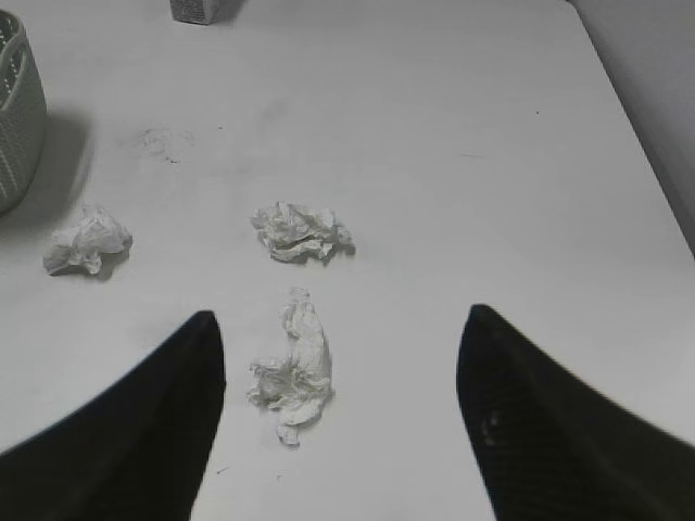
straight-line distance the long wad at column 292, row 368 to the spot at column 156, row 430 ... 223 mm
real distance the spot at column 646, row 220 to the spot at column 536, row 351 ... 360 mm
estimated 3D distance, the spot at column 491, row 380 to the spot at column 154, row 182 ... 355 mm
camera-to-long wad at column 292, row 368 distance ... 300 mm
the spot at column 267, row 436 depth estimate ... 297 mm
